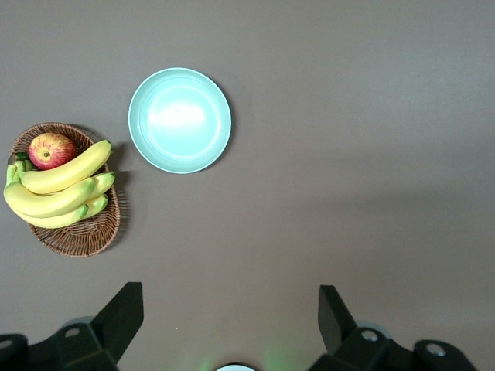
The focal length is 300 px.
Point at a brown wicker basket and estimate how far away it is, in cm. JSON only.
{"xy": [85, 239], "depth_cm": 64.1}
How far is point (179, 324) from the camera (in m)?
0.689
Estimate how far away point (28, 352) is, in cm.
10.0
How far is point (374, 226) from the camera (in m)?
0.623
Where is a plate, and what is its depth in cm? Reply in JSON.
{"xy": [179, 111], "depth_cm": 58.3}
